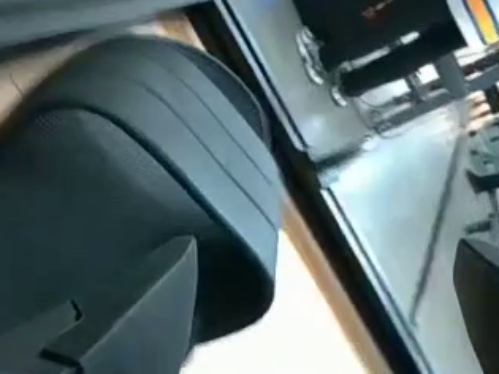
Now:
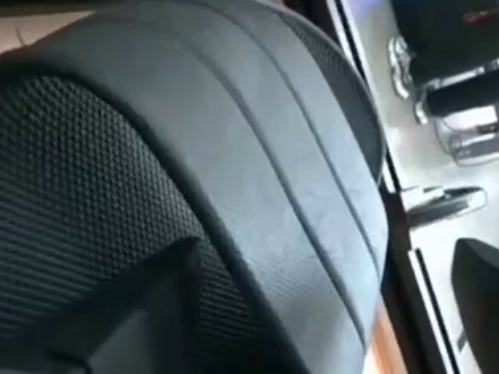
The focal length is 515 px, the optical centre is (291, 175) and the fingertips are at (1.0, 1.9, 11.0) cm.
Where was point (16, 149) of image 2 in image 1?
[59, 165]
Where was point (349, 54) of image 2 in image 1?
[250, 58]
